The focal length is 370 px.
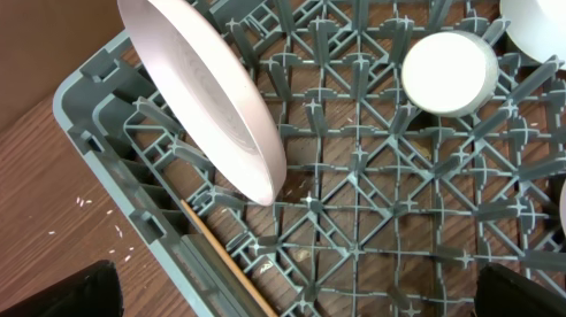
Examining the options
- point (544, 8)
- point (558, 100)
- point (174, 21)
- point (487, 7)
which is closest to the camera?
point (174, 21)

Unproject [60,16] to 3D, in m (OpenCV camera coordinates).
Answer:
(-0.223, -0.143, 0.375)

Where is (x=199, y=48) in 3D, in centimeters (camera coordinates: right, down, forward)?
(-4.4, -5.9, 20.0)

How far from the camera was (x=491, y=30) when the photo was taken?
0.30m

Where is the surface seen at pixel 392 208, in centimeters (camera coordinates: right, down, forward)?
(10.3, 4.6, 34.6)

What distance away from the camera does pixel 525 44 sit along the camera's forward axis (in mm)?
312

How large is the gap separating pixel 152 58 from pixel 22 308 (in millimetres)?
271

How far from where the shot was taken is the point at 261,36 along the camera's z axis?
1.314 ft

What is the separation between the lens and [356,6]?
35.0 cm

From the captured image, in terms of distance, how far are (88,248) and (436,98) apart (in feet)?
1.23

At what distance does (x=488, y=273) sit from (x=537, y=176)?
0.899 feet

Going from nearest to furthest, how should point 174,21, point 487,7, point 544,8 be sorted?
point 174,21 < point 544,8 < point 487,7

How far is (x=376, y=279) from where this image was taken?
0.34 m

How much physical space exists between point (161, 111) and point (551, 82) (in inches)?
14.52

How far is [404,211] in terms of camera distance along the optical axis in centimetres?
34.3

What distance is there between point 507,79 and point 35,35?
0.47 meters

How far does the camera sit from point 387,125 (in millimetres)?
361

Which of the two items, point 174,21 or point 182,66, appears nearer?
point 174,21

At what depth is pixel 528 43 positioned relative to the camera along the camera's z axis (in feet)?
1.01

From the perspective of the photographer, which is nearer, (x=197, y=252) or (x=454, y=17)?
(x=197, y=252)

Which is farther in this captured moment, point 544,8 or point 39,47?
point 39,47

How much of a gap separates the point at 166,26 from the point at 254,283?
9.61 inches

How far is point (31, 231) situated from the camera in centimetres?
42.1
